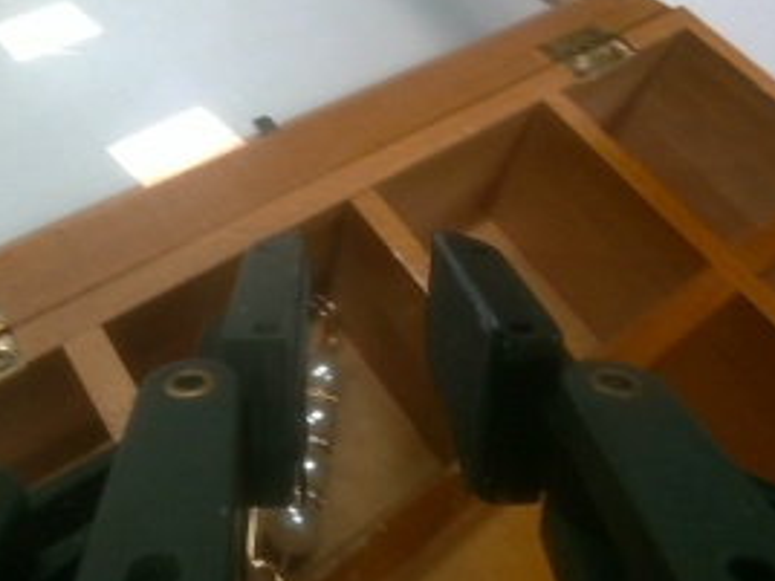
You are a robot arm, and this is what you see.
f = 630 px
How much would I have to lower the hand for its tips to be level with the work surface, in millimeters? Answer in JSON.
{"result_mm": 62}
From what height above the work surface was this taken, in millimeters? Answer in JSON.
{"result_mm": 163}
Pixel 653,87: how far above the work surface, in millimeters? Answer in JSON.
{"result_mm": 29}
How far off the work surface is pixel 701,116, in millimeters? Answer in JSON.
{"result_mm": 33}
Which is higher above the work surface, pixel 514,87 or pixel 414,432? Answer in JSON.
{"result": "pixel 514,87"}
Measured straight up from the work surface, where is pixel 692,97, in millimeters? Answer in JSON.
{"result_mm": 35}
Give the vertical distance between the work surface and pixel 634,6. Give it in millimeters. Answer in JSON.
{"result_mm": 48}
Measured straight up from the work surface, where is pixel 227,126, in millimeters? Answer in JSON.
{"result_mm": 0}
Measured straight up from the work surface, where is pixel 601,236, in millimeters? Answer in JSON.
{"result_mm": 33}
